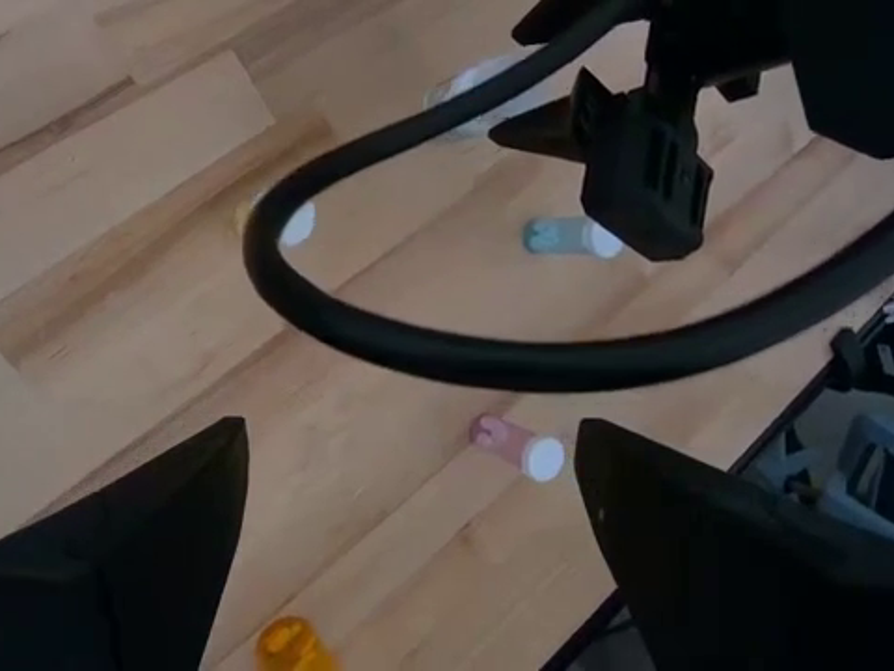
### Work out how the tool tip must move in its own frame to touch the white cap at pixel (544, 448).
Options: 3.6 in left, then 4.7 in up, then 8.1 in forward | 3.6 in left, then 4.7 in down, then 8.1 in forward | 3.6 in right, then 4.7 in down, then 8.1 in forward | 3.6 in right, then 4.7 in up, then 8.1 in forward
3.6 in right, then 4.7 in down, then 8.1 in forward

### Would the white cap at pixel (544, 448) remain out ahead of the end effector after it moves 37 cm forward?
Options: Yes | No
No

